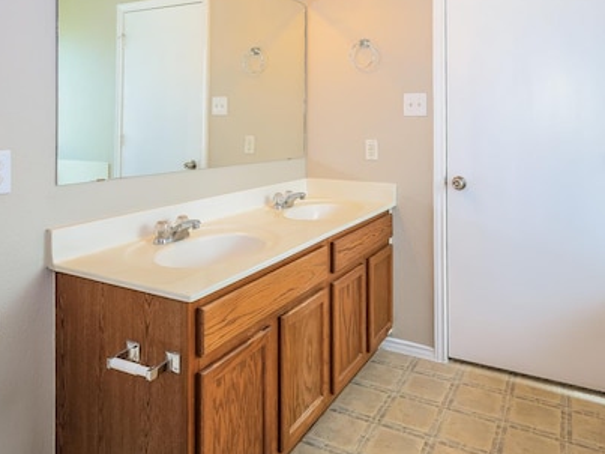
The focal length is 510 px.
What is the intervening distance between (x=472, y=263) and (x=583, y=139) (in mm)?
738

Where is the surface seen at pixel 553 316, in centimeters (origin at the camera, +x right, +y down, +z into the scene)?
(116, 41, 245)

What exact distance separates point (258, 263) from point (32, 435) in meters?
0.81

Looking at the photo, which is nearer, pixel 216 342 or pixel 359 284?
pixel 216 342

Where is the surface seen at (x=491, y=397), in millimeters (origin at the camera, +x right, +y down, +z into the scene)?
(846, 767, 2362)

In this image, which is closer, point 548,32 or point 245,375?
point 245,375

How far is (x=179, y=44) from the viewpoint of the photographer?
6.41 ft

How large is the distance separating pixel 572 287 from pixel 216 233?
5.39 ft

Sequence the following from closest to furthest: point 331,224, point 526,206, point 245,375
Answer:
point 245,375 < point 331,224 < point 526,206

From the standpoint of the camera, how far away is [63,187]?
147 centimetres

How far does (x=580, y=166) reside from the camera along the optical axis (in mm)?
2323

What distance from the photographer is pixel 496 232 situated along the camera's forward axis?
8.27 feet

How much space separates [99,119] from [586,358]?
2294mm

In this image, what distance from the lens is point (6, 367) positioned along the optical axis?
1338mm

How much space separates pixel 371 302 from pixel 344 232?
487 mm

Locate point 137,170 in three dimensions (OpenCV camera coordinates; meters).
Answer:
(-0.58, -0.20, 1.75)

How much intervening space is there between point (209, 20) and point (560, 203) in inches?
68.4

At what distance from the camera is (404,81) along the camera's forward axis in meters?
2.62

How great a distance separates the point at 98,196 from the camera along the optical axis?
1592mm

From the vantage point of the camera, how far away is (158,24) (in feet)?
6.04

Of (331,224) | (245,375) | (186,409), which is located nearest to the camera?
(186,409)

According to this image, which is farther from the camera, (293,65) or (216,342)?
(293,65)

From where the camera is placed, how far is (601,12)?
2.23 metres
